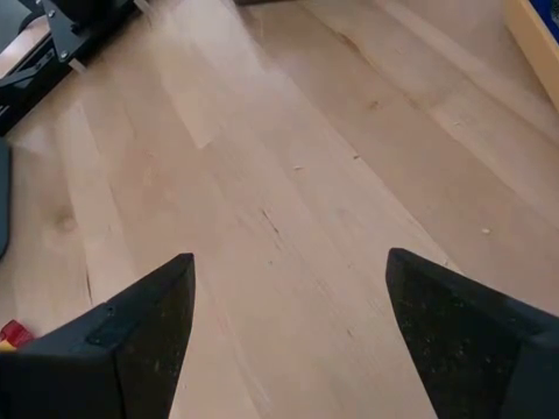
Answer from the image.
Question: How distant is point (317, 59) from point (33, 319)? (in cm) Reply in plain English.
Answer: Roughly 33.9 centimeters.

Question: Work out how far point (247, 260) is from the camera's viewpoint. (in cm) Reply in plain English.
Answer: Maybe 26.3 centimeters.

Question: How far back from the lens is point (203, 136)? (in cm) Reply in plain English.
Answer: Around 32.1 centimeters.

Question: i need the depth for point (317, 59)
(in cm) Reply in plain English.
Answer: Point (317, 59) sits about 29.9 centimeters away.

